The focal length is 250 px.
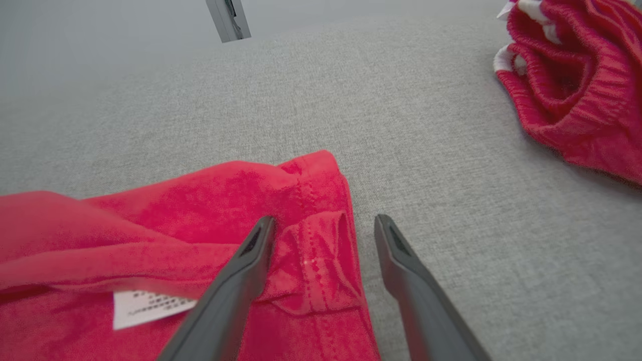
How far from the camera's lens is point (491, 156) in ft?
0.432

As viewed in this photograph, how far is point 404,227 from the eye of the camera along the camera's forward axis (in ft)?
0.368

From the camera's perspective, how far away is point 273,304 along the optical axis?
0.100 m

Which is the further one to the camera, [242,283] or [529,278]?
[529,278]

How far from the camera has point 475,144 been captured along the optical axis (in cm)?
13.7

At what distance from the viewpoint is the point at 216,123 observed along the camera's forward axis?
0.557 feet

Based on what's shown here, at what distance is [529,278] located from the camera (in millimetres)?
97

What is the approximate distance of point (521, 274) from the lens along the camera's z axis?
9.8cm

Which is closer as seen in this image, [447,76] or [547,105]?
[547,105]

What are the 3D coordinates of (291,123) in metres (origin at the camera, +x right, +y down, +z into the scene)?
(-0.019, -0.050, 0.160)

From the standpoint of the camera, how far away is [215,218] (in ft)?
0.394

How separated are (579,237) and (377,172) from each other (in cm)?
9.4

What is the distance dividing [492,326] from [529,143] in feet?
0.346

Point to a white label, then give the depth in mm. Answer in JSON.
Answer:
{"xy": [145, 306], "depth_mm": 101}

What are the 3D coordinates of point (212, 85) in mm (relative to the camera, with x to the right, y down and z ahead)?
(-91, -96, 205)

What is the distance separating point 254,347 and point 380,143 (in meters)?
0.118

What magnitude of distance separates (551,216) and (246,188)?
143mm

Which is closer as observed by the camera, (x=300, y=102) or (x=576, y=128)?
(x=576, y=128)
